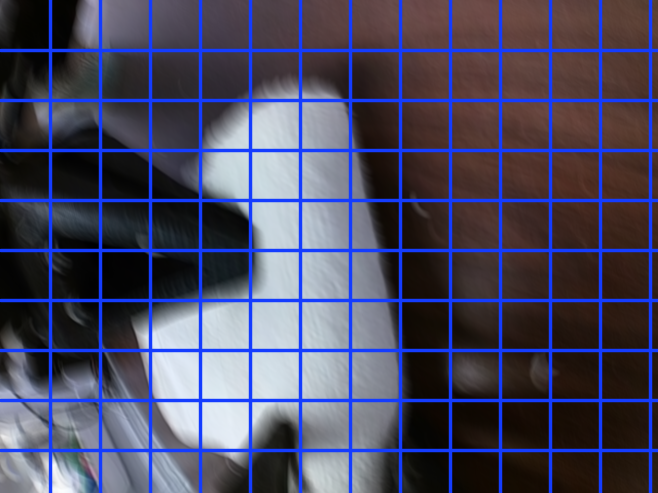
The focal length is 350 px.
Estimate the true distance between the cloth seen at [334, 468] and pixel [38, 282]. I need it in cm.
roughly 10.1 centimetres
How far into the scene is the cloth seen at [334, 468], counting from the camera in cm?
roughly 7.3 centimetres
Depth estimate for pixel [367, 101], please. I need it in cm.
roughly 9.0 centimetres
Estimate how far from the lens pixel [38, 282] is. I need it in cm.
roughly 8.0 centimetres
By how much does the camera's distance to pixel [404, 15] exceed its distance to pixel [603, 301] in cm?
roughly 2.3 centimetres
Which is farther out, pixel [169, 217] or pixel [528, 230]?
pixel [169, 217]
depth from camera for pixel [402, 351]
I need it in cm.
roughly 9.0 centimetres
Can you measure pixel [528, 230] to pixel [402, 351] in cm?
roughly 4.6 centimetres
